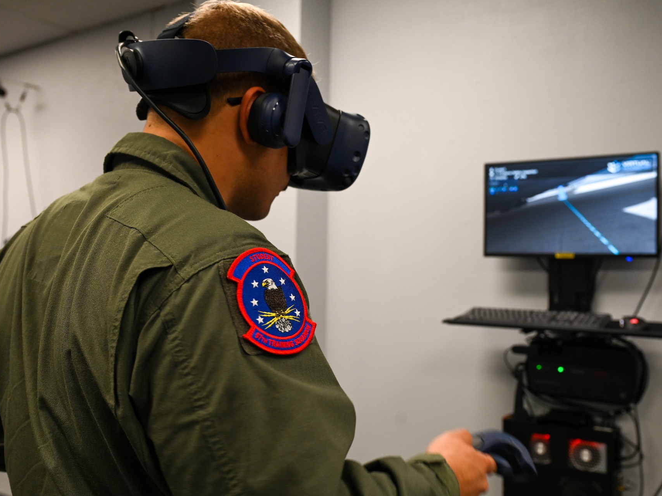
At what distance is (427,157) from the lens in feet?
7.55

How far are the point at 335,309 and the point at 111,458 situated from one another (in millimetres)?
1933

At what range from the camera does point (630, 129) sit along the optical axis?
192cm

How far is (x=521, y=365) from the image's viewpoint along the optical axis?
205cm

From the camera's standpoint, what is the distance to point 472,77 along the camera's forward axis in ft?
7.26

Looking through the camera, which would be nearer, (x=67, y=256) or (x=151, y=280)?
(x=151, y=280)

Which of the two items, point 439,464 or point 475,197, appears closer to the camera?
point 439,464

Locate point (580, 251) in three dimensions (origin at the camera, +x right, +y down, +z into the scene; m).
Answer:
(0.83, 0.01, 1.81)

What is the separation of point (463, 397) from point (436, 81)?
131cm

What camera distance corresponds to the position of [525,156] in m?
2.10

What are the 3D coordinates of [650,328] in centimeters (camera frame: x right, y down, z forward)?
(94, 24, 159)

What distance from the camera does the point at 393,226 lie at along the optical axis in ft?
7.77

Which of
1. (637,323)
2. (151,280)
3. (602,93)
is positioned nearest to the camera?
(151,280)

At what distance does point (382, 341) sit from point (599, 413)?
0.89 m

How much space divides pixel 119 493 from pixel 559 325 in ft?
4.48

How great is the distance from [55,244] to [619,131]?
1.88 metres

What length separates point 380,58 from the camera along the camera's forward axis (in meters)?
2.44

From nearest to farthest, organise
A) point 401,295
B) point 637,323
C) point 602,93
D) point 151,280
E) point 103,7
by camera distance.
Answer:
point 151,280
point 637,323
point 602,93
point 401,295
point 103,7

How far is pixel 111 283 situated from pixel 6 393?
0.35 metres

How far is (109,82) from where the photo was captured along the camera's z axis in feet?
10.2

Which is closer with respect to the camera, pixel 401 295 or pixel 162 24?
pixel 401 295

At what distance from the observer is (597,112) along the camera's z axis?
6.48 ft

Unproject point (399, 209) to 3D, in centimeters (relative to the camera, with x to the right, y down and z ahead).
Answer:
(30, -17, 236)
